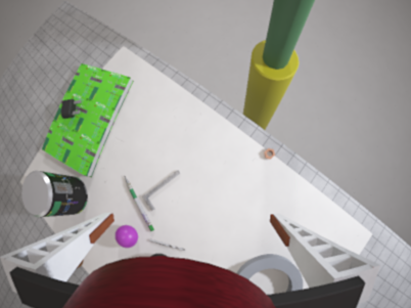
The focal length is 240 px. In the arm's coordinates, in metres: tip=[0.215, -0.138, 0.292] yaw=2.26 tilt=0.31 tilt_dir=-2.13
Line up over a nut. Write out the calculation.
Nut: at (266, 154)
Going straight down, the gripper lands at: (214, 202)
Gap right in the picture: about 0.085 m
Gap up in the picture: about 0.074 m
Picture right, in the arm's axes = (cos(yaw), sin(yaw)) = (cos(2.26), sin(2.26)) = (-0.636, 0.772)
Picture up, in the arm's axes = (-sin(yaw), cos(yaw)) = (-0.772, -0.636)
Move = gap right * picture right + gap up * picture up = 0.085 * (-0.636, 0.772) + 0.074 * (-0.772, -0.636) = (-0.111, 0.019) m
Goal = tip + move = (0.215, -0.138) + (-0.111, 0.019) = (0.104, -0.119) m
Distance to move = sqrt((-0.111)^2 + 0.019^2) = 0.113 m
Lined up already (within 0.02 m)? 0.113 >= 0.02, so no
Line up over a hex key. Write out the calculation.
Hex key: at (158, 187)
Going straight down, the gripper lands at: (214, 202)
Gap right in the picture: about -0.092 m
Gap up in the picture: about 0.024 m
Picture right, in the arm's axes = (cos(yaw), sin(yaw)) = (cos(2.26), sin(2.26)) = (-0.636, 0.772)
Picture up, in the arm's axes = (-sin(yaw), cos(yaw)) = (-0.772, -0.636)
Move = gap right * picture right + gap up * picture up = -0.092 * (-0.636, 0.772) + 0.024 * (-0.772, -0.636) = (0.040, -0.086) m
Goal = tip + move = (0.215, -0.138) + (0.040, -0.086) = (0.255, -0.224) m
Distance to move = sqrt(0.040^2 + (-0.086)^2) = 0.095 m
Lined up already (within 0.02 m)? 0.095 >= 0.02, so no
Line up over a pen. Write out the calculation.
Pen: at (139, 204)
Going straight down, the gripper lands at: (214, 202)
Gap right in the picture: about -0.126 m
Gap up in the picture: about -0.006 m
Picture right, in the arm's axes = (cos(yaw), sin(yaw)) = (cos(2.26), sin(2.26)) = (-0.636, 0.772)
Picture up, in the arm's axes = (-sin(yaw), cos(yaw)) = (-0.772, -0.636)
Move = gap right * picture right + gap up * picture up = -0.126 * (-0.636, 0.772) + (-0.006) * (-0.772, -0.636) = (0.085, -0.093) m
Goal = tip + move = (0.215, -0.138) + (0.085, -0.093) = (0.300, -0.231) m
Distance to move = sqrt(0.085^2 + (-0.093)^2) = 0.126 m
Lined up already (within 0.02 m)? 0.126 >= 0.02, so no
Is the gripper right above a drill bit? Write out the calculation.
Drill bit: at (168, 245)
Going straight down, the gripper lands at: (214, 202)
Gap right in the picture: about -0.077 m
Gap up in the picture: about -0.073 m
Picture right, in the arm's axes = (cos(yaw), sin(yaw)) = (cos(2.26), sin(2.26)) = (-0.636, 0.772)
Picture up, in the arm's axes = (-sin(yaw), cos(yaw)) = (-0.772, -0.636)
Move = gap right * picture right + gap up * picture up = -0.077 * (-0.636, 0.772) + (-0.073) * (-0.772, -0.636) = (0.105, -0.013) m
Goal = tip + move = (0.215, -0.138) + (0.105, -0.013) = (0.320, -0.151) m
Distance to move = sqrt(0.105^2 + (-0.013)^2) = 0.106 m
Lined up (within 0.02 m)? 0.106 >= 0.02, so no
